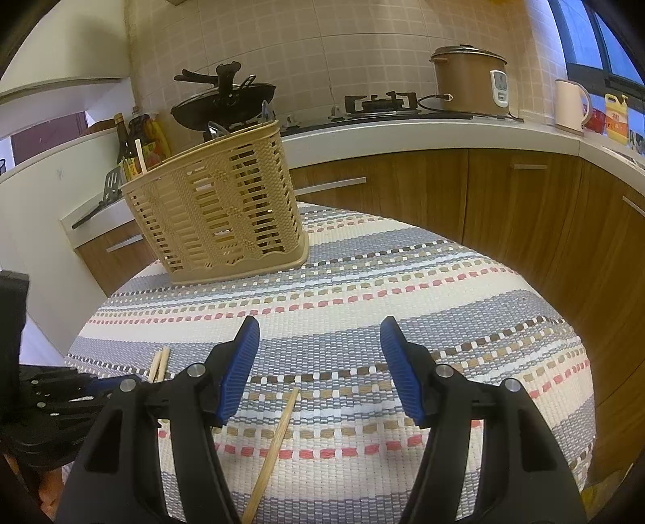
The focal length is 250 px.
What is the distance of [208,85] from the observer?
0.710 meters

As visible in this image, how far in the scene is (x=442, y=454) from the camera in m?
0.042

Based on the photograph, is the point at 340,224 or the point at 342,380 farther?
the point at 340,224

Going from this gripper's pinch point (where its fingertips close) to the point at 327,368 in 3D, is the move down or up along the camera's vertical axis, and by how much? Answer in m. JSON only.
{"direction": "down", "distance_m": 0.038}

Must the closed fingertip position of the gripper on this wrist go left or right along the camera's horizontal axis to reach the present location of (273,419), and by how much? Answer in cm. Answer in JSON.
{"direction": "left", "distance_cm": 3.3}

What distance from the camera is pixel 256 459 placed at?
11.5cm

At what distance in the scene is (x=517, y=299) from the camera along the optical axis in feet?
0.540

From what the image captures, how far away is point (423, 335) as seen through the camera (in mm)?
168

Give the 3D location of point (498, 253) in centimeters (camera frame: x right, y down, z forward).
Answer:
(48.5, -2.4, 55.5)

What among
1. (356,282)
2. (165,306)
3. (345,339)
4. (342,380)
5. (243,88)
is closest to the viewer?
(342,380)

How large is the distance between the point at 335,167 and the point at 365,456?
399mm

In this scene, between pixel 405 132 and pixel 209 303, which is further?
pixel 405 132

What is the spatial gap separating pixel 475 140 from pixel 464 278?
33.9 centimetres

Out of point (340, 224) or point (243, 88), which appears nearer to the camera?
point (340, 224)

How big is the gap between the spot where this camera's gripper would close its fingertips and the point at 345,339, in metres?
0.057

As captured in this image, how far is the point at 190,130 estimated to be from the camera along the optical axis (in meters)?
0.806

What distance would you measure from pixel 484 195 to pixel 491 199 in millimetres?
26

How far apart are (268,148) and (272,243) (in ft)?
0.313

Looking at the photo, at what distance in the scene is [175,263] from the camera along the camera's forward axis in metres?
0.261

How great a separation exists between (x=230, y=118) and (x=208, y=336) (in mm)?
559

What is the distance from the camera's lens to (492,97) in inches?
19.18

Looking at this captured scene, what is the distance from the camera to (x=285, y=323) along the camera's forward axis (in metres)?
0.204

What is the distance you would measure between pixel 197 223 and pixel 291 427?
20.1 cm

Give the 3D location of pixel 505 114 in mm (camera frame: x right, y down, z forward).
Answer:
(588, -473, 519)

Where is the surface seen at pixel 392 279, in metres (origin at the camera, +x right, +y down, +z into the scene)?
(0.064, 0.016, 0.218)

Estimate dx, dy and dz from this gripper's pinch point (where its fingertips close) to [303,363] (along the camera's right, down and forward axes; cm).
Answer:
(-1.4, 3.7, 4.1)

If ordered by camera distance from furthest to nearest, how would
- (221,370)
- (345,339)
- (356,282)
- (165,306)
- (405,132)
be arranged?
(405,132) > (165,306) > (356,282) > (345,339) > (221,370)
